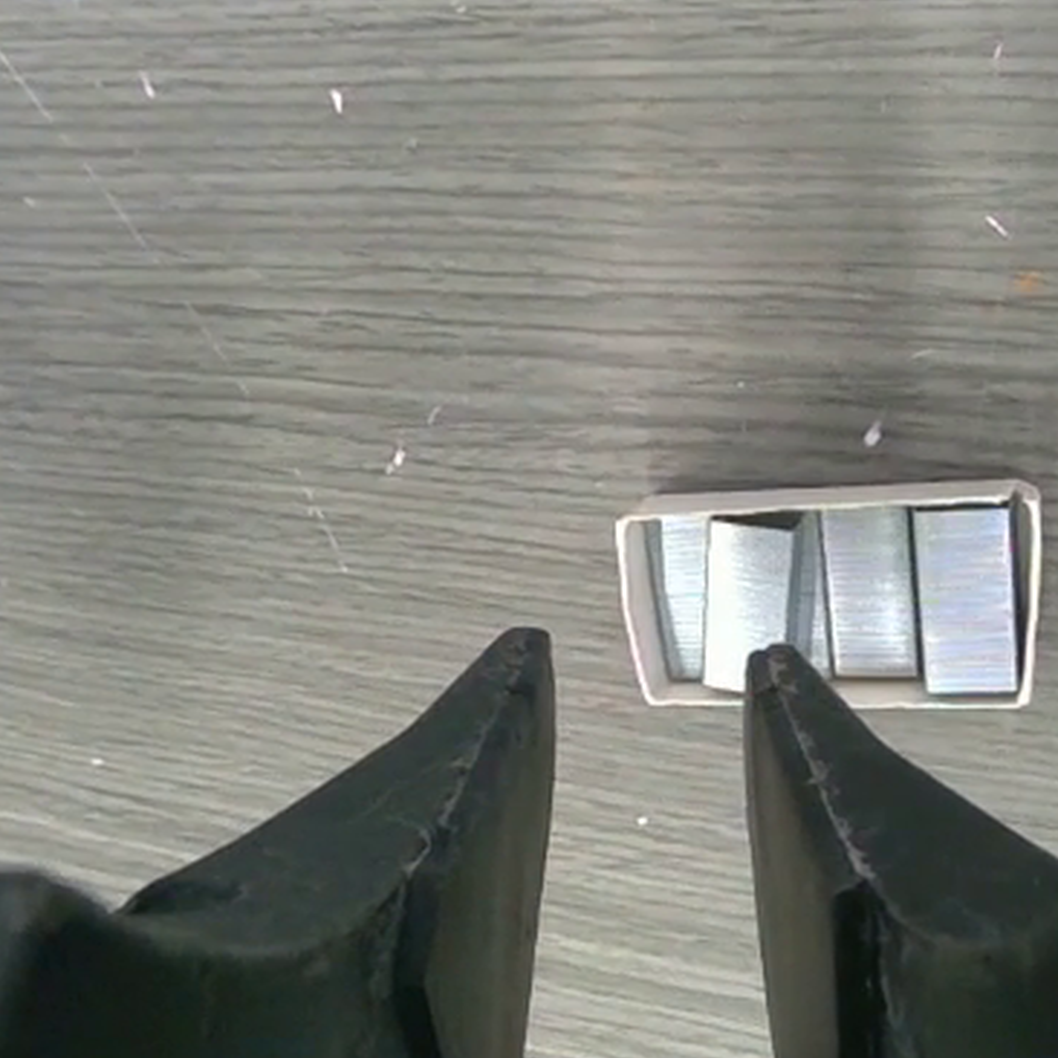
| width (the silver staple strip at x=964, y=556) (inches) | 0.5 |
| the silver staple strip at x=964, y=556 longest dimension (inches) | 1.0 |
